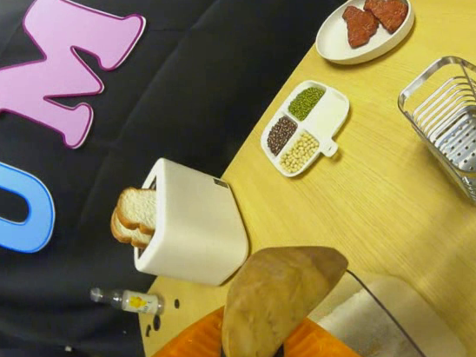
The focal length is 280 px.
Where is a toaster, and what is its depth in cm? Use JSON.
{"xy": [191, 229], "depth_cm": 37.7}
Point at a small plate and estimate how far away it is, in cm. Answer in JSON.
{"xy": [337, 38], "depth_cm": 44.2}
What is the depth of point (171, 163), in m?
0.488
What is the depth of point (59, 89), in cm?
45.8
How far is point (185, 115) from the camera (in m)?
0.602
